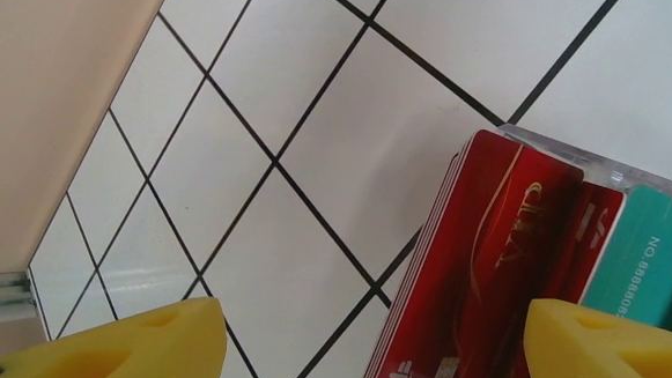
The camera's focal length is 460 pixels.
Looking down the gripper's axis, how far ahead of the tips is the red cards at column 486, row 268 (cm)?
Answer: 3.9cm in the pointing direction.
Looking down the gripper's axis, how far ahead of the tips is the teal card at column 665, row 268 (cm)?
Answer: 2.5cm in the pointing direction.
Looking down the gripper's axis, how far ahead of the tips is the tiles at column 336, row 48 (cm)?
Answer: 19.1cm in the pointing direction.
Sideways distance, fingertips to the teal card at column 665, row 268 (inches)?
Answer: I'd say 3.0in right.
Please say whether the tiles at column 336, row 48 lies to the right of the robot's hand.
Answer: no
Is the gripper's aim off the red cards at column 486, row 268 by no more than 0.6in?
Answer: no
